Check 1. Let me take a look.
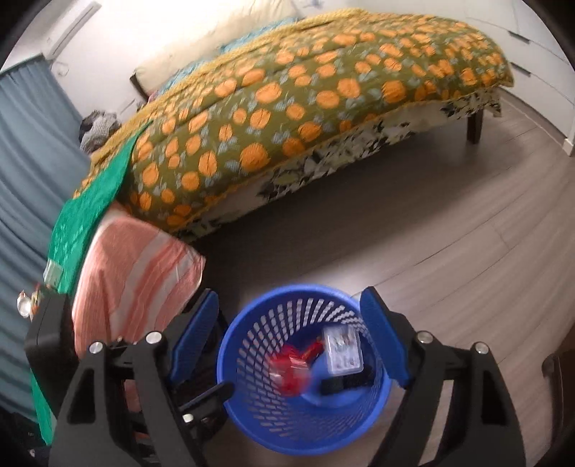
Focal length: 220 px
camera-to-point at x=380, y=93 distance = 0.314 m
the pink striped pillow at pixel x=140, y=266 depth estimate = 0.339 m
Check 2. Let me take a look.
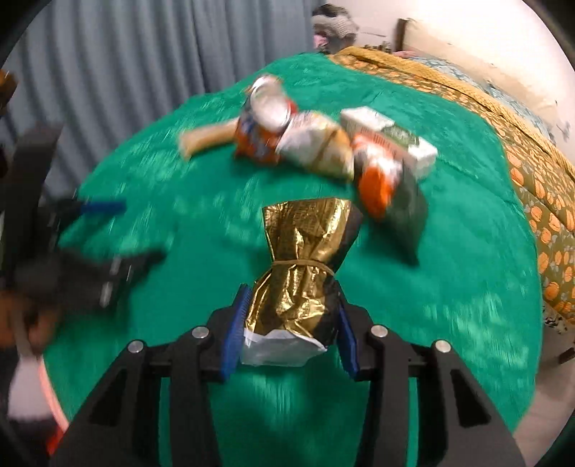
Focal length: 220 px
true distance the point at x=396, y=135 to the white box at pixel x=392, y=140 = 0.017 m
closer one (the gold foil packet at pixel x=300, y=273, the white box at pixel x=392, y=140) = The gold foil packet
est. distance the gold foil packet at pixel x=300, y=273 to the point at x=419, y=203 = 0.105 m
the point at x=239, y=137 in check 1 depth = 0.361 m
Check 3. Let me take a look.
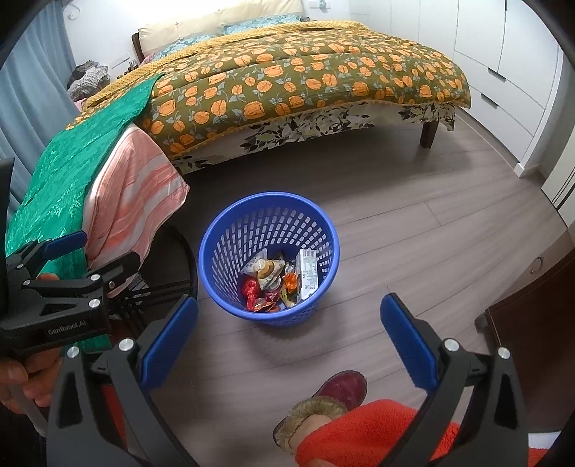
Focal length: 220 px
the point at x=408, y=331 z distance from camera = 0.079 m
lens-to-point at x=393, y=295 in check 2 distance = 0.132 m
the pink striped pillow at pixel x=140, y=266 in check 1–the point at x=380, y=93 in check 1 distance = 0.541 m
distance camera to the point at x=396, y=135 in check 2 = 0.198 m
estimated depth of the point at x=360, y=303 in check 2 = 0.131 m
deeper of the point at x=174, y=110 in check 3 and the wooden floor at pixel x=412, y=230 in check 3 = The wooden floor at pixel x=412, y=230 in check 3
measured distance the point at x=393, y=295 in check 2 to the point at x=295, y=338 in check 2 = 0.084 m
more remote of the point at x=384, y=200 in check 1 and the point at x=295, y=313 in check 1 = The point at x=384, y=200 in check 1
